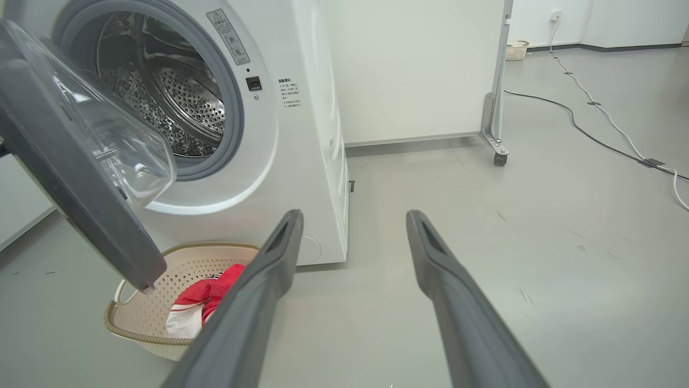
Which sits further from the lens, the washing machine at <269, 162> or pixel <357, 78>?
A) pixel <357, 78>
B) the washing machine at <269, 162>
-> A
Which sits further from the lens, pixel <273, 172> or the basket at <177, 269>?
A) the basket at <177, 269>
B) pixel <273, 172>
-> A
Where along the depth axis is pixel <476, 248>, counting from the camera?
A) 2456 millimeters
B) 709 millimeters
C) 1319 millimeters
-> B
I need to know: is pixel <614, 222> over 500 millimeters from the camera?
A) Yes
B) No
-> A
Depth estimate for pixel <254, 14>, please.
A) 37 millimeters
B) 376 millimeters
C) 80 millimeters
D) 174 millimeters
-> B
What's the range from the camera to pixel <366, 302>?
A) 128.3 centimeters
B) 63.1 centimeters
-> B
